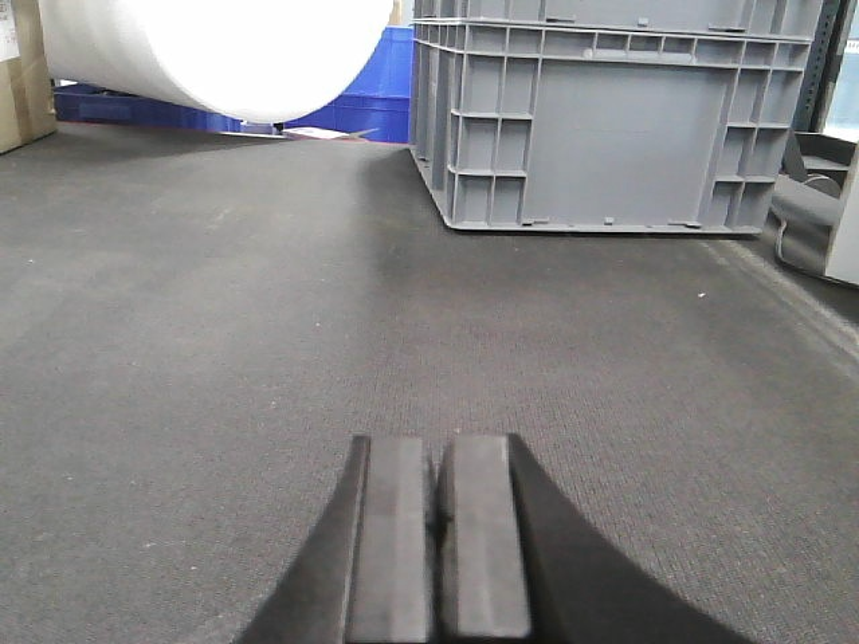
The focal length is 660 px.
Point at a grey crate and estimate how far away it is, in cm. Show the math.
Pixel: (550, 128)
Opposite edges: (605, 230), (612, 31)
Apparent size = √((612 − 605)² + (230 − 31)²) = 199 px
Real size ≈ 22.3 cm
Depth = focal length × real size ÷ apparent size = 660 × 22.3 ÷ 199 = 74.0 cm
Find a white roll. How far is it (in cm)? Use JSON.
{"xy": [261, 61], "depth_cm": 116.8}
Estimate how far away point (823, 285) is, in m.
0.691
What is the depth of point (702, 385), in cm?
48.4
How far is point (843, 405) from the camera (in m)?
0.466
